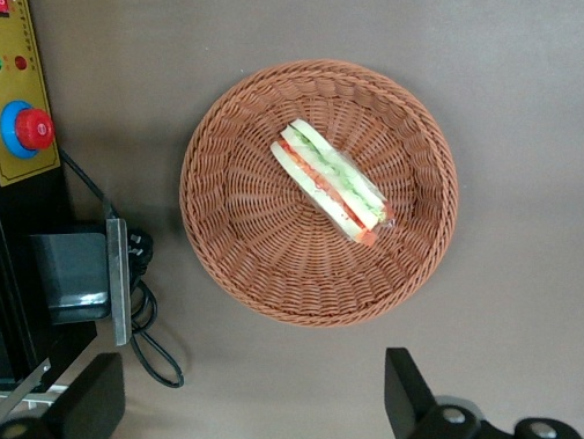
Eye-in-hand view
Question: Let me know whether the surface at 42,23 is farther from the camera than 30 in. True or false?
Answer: false

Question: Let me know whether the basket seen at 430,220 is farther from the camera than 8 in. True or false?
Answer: true

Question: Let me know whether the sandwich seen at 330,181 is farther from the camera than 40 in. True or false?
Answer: false

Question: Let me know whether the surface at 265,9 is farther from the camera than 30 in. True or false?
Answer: false

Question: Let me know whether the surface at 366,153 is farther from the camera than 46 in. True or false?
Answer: false

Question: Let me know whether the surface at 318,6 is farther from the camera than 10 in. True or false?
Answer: true

